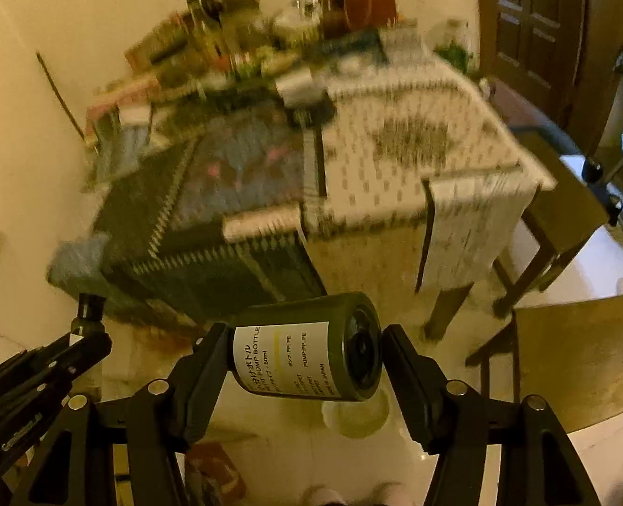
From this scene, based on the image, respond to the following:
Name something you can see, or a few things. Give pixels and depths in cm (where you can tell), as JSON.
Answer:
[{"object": "table", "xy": [407, 145], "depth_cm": 29.5}, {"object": "wider dark green pump bottle", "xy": [303, 352], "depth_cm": 8.8}, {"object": "wooden stool", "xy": [577, 361]}]

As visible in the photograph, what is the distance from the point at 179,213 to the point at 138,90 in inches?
18.52

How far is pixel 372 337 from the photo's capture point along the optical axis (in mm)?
102

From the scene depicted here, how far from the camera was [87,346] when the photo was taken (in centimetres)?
13.3

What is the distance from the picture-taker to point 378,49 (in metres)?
0.453

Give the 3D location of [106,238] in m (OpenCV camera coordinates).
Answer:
(-0.319, -0.024, 0.369)

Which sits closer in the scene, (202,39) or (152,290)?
(152,290)

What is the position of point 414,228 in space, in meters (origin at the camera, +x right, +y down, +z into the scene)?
(0.105, -0.025, 0.281)

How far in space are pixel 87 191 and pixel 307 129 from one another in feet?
1.639

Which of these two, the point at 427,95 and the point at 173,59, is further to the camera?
the point at 173,59

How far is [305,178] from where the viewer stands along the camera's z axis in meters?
0.308

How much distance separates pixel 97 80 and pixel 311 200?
39.11 inches

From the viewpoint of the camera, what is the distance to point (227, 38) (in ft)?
1.572

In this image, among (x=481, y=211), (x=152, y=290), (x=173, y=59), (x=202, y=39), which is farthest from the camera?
(x=202, y=39)

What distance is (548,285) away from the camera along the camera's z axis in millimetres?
746

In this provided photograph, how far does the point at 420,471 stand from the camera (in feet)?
2.004

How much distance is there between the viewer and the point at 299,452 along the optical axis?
71.7 cm

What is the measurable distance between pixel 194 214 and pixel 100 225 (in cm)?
22.5
